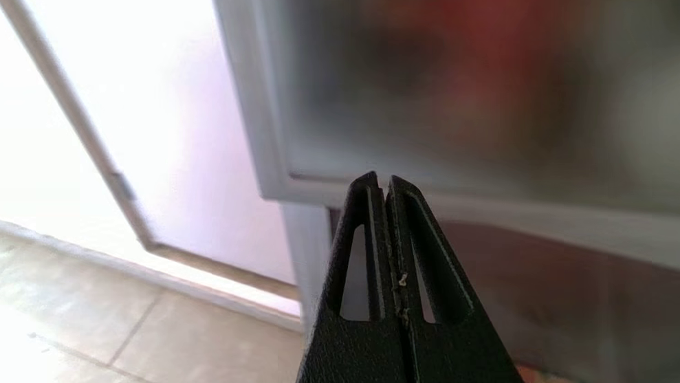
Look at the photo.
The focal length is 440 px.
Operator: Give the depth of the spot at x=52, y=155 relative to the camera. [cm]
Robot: 115.5cm.
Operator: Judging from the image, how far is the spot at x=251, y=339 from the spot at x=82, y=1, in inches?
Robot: 38.2in.
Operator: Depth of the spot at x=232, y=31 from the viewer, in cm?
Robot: 31.2cm.
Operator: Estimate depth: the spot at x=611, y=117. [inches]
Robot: 14.7in.
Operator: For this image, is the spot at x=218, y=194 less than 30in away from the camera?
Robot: No.
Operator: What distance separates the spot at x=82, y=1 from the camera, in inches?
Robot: 31.1in.
